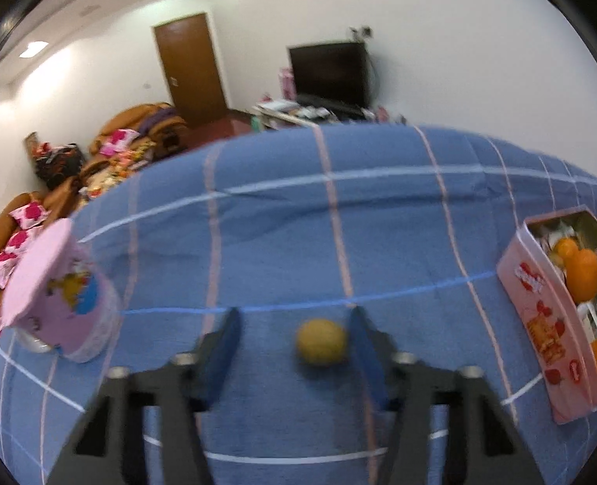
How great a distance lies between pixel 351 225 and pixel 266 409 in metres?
0.13

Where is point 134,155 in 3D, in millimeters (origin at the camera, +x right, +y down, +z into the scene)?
(-1350, -738, 1549)

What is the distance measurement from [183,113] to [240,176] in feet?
13.36

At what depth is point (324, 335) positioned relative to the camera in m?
0.11

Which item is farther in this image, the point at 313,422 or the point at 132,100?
the point at 132,100

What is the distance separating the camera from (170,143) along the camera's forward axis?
8.146 feet

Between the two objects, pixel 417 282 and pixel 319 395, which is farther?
pixel 417 282

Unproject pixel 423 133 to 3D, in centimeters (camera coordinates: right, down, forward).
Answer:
(11.5, -10.1, 18.3)

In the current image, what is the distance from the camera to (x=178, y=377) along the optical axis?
0.208 feet

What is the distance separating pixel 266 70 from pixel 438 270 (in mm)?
2671

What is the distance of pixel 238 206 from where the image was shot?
0.18m

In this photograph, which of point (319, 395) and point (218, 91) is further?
point (218, 91)

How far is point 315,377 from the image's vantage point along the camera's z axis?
0.12 metres

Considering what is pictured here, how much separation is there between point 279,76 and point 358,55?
116.6 cm

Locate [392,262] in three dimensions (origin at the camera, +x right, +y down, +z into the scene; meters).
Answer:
(0.067, 0.014, 0.161)

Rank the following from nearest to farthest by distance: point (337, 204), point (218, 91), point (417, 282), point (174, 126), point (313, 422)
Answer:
point (313, 422) < point (417, 282) < point (337, 204) < point (174, 126) < point (218, 91)

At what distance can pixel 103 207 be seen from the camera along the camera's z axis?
0.20 metres

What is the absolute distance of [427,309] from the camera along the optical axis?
0.14m

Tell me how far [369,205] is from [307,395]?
0.14 m

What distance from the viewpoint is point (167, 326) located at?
0.15m

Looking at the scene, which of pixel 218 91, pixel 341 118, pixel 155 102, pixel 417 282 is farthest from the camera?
pixel 218 91

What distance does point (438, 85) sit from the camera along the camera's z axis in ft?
2.79

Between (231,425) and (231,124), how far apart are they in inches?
153.35
